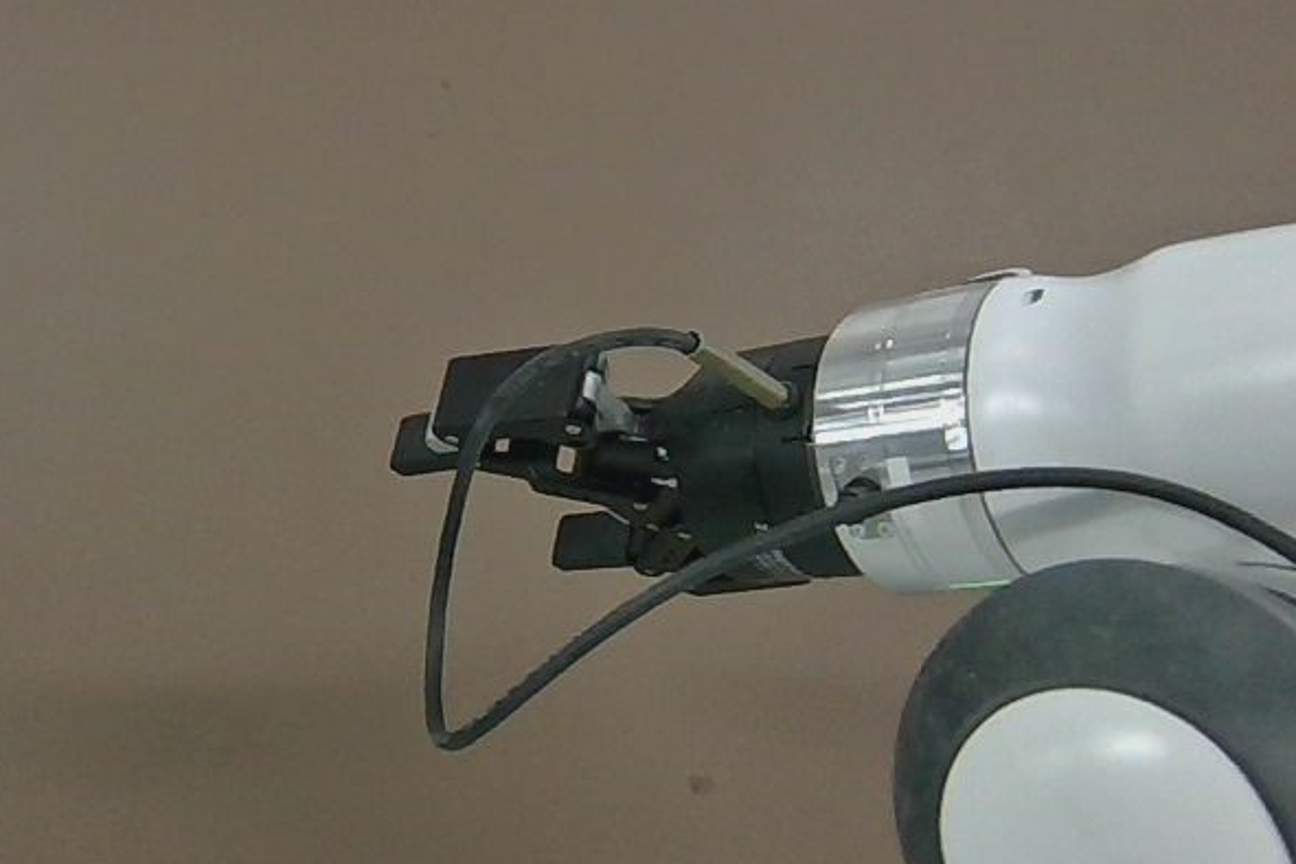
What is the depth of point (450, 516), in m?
0.866
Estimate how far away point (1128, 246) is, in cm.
89.4
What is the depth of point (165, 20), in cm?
91.6
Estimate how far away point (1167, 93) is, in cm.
90.7
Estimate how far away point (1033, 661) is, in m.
0.304
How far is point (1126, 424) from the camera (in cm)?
37.0
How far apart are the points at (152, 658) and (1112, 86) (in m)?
0.664
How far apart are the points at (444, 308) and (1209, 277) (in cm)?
55.5
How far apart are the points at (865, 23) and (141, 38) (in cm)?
44.2
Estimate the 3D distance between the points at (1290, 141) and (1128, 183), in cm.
10.4
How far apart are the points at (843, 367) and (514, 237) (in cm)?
47.2
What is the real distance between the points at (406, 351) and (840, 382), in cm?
47.6
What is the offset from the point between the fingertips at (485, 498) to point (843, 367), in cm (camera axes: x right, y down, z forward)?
9.8, -5.1, -14.6
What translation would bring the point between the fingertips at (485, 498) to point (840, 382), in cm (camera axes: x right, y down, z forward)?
9.7, -4.7, -14.9
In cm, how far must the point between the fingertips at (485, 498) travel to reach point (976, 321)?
21.8
